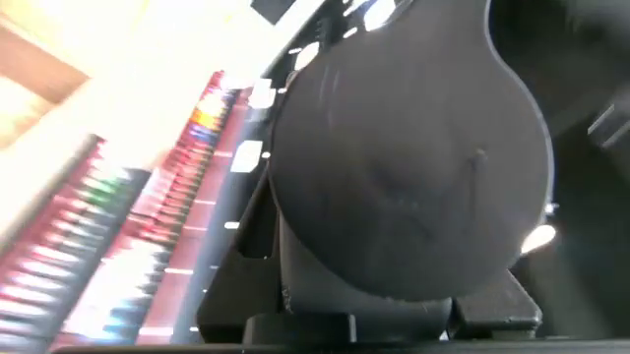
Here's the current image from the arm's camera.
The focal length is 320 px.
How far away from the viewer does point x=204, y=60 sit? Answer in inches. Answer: Maybe 38.6 in.
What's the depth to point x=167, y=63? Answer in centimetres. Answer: Approximately 91.8 cm.
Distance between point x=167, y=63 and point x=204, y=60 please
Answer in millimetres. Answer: It's about 109 mm.
